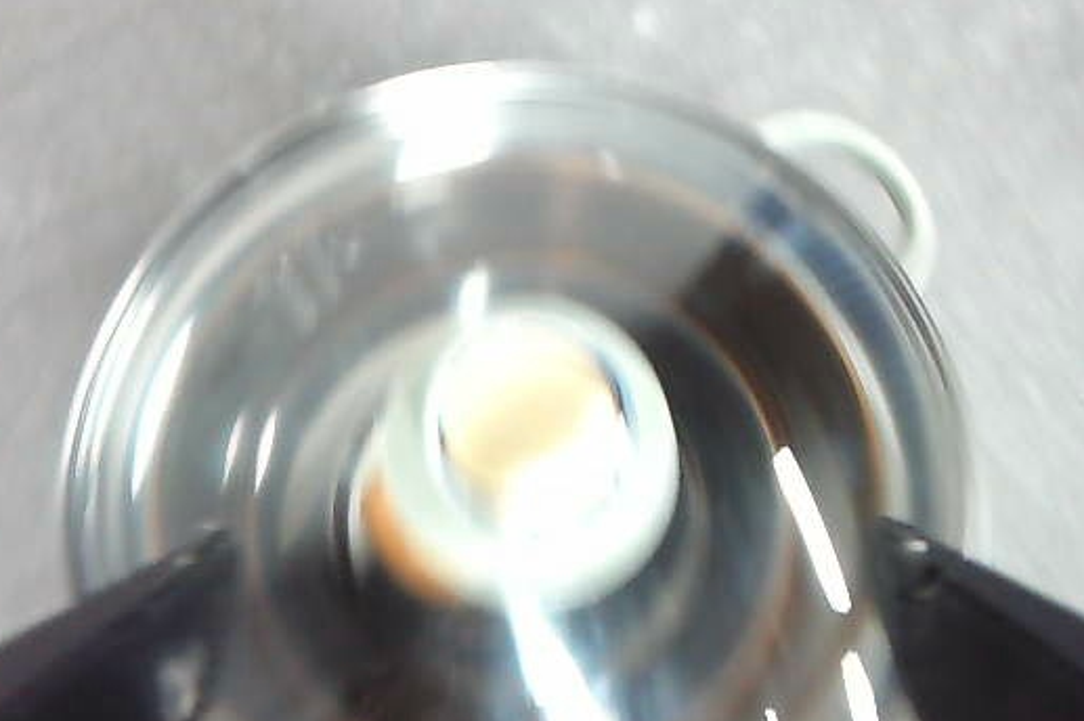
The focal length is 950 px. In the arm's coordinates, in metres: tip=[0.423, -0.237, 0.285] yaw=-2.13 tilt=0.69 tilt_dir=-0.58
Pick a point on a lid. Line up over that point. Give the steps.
Lid: at (546, 390)
Where the gripper would land: (548, 660)
Offset right in the image: about -0.002 m
Offset up in the image: about 0.050 m
Image right, in the arm's axes = (cos(yaw), sin(yaw)) = (cos(-2.13), sin(-2.13)) = (-0.531, -0.848)
Image up, in the arm's axes = (-sin(yaw), cos(yaw)) = (0.848, -0.531)
Move = offset right * image right + offset up * image up = -0.002 * (-0.531, -0.848) + 0.050 * (0.848, -0.531) = (0.043, -0.025) m
New position = tip + move = (0.423, -0.237) + (0.043, -0.025) = (0.466, -0.262) m
Distance to move = sqrt(0.043^2 + (-0.025)^2) = 0.050 m
Lined up before the move (within 0.02 m)? 0.050 >= 0.02, so no
